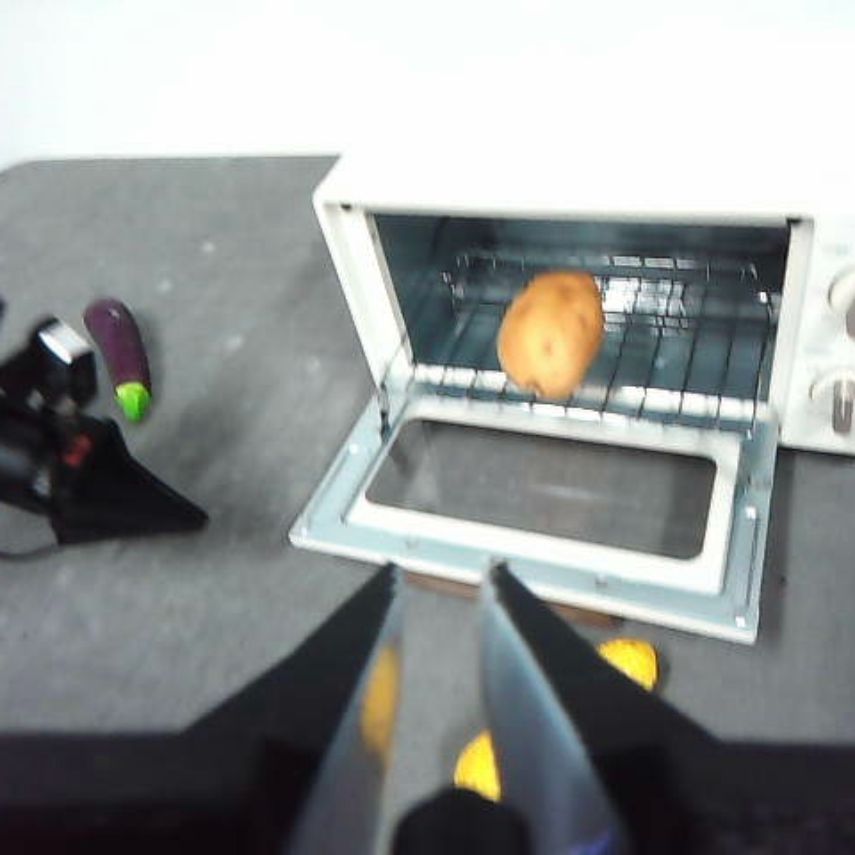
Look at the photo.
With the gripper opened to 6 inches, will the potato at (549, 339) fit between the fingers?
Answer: yes
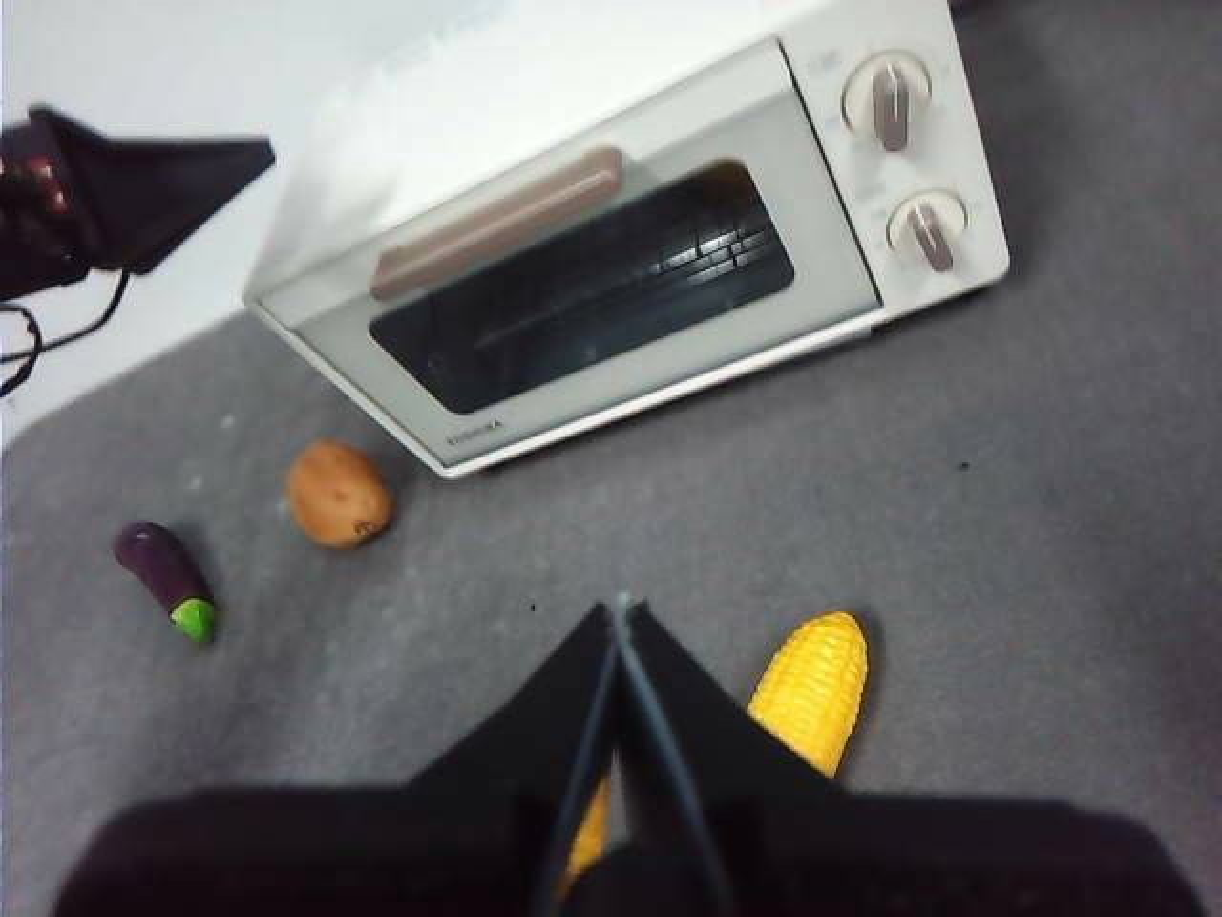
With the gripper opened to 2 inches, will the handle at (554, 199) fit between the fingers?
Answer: yes
